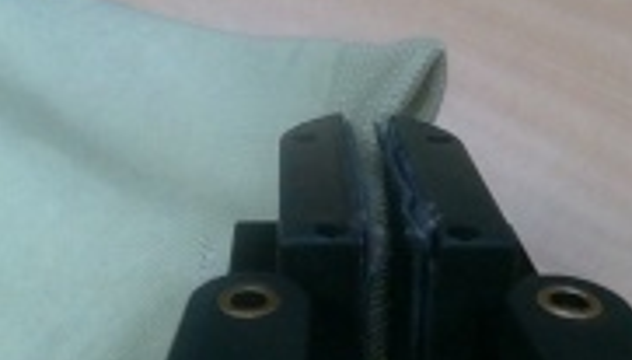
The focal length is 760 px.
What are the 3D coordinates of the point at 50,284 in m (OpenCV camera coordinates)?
(-0.060, 0.023, 0.168)

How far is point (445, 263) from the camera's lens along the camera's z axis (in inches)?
3.00

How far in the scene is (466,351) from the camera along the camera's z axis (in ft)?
0.258

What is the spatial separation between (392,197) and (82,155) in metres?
0.100

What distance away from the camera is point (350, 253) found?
0.077m

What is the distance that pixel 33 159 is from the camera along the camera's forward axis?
175 mm

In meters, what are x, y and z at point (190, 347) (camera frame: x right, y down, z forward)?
(-0.011, 0.015, 0.066)

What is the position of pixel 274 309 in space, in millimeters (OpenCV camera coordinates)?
(-4, 12, 72)

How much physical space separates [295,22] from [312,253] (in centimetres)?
15.0

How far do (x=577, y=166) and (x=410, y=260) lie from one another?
122 mm

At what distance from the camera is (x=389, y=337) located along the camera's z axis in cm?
8.7

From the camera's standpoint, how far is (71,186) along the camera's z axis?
0.172 metres

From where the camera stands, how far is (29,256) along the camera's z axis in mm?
171

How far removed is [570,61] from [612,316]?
14.7 cm

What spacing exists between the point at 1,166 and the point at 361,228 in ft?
0.404

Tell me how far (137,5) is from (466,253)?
175 millimetres

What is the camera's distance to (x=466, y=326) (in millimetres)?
78

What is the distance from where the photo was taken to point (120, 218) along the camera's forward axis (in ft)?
0.550
